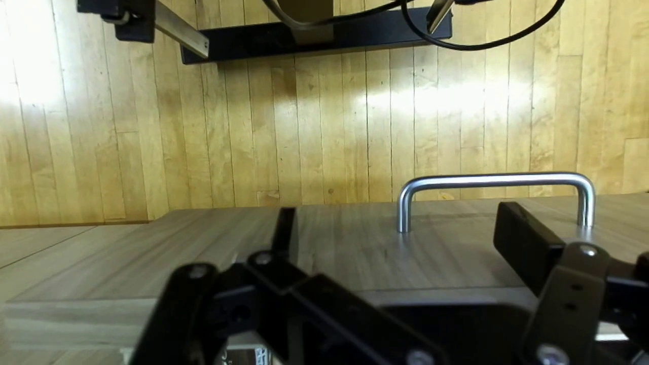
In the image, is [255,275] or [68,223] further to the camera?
[68,223]

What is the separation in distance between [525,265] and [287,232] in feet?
0.290

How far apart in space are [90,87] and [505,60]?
40.99 inches

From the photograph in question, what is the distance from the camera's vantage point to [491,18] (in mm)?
865

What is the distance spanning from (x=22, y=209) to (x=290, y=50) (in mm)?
835

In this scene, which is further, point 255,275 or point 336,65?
point 336,65

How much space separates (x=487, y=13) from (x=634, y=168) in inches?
21.07

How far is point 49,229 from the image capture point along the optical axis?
865 mm

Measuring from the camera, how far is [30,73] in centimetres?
96.0

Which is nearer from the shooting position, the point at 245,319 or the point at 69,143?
the point at 245,319

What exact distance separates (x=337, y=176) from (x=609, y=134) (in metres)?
0.672

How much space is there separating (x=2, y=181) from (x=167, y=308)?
1220mm

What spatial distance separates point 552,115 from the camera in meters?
0.904

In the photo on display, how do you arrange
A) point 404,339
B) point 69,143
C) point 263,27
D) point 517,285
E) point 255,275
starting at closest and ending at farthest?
point 404,339, point 255,275, point 517,285, point 263,27, point 69,143

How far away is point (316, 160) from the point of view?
37.21 inches

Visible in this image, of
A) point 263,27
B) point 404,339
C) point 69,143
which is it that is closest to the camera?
point 404,339

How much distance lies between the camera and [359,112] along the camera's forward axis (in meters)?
0.926

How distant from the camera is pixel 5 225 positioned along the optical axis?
100.1 centimetres

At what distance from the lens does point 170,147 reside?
38.04 inches

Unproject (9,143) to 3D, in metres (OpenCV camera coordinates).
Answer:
(-0.838, -0.104, 0.983)

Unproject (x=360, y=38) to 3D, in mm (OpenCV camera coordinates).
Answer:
(71, -305, 787)

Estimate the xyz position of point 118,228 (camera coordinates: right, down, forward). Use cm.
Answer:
(-47.2, 10.4, 84.2)

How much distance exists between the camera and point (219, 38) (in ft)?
2.769
